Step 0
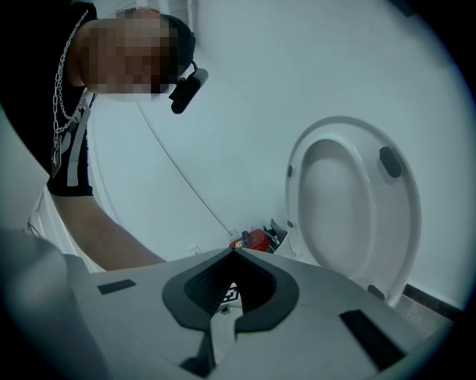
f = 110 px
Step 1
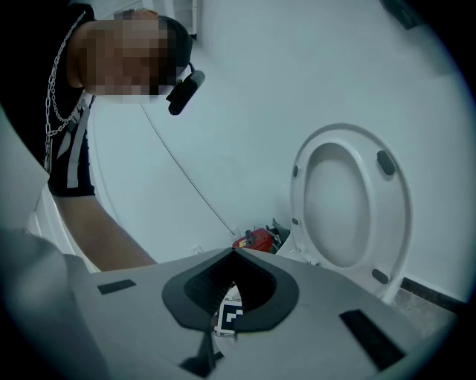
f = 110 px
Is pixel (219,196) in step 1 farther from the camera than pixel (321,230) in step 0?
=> yep
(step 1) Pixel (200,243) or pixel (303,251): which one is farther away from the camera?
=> pixel (200,243)
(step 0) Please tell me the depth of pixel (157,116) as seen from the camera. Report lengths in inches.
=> ~27.7 inches
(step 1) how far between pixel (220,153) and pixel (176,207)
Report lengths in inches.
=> ~20.7 inches
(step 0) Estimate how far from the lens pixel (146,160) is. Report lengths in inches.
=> ~28.5 inches
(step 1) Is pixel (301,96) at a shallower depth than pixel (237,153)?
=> yep
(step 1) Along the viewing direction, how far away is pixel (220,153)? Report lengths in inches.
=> ~31.9 inches
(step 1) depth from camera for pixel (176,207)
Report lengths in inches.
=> ~30.8 inches
